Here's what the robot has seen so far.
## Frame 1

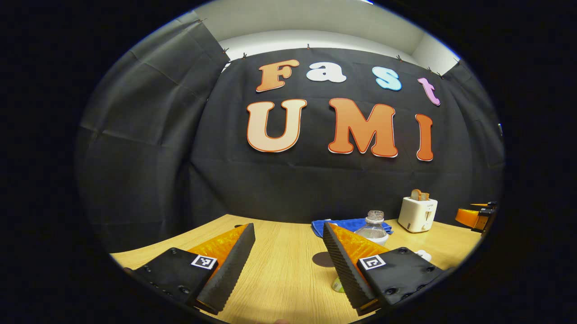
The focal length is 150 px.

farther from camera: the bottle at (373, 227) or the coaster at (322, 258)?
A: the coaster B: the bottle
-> A
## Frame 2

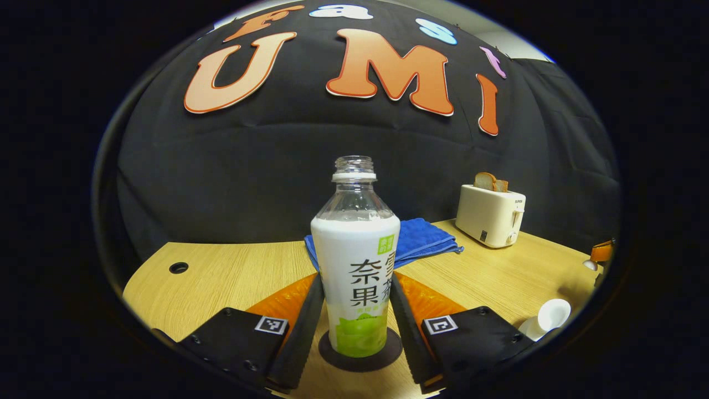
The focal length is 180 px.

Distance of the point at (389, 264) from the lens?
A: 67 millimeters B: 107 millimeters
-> B
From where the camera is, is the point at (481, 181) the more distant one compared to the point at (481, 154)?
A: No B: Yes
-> A
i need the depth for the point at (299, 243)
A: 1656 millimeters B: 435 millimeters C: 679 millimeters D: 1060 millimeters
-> B
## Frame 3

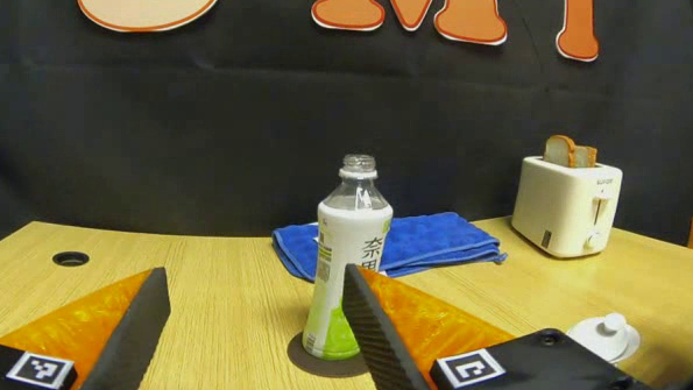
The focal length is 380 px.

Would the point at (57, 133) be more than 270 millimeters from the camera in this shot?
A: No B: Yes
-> B
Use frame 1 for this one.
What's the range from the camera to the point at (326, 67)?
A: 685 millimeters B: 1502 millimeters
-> A
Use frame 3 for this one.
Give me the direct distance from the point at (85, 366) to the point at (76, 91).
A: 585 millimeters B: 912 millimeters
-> A
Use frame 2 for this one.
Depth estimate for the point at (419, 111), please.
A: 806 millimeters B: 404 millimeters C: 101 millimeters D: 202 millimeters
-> B
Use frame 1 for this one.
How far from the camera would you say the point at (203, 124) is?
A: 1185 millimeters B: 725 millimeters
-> B
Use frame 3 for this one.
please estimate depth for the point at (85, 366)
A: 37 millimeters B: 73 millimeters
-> B
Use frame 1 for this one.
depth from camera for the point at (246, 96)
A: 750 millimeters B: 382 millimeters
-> A
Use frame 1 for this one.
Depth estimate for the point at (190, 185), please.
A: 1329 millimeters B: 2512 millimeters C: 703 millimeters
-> C
